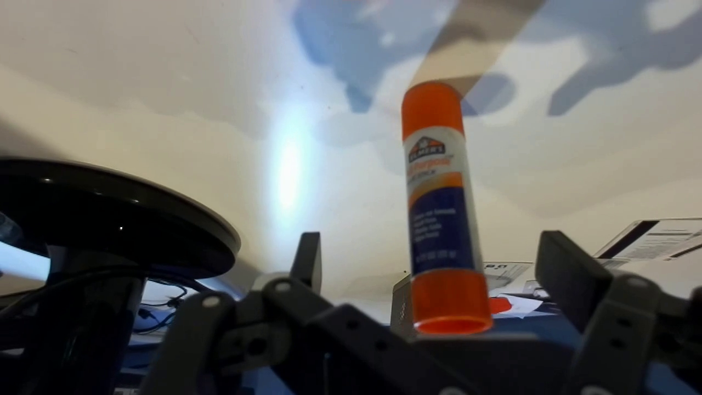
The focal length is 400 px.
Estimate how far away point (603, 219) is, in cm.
29.5
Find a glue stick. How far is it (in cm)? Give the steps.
Location: (449, 286)
Endpoints: (408, 213), (473, 204)
Apparent size = √((473 - 408)² + (213 - 204)²) = 66 px
Physical size ≈ 2.5 cm
Depth = focal length · physical size / apparent size = 400 · 2.5 / 66 = 15.2 cm
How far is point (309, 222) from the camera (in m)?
0.305
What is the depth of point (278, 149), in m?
0.224
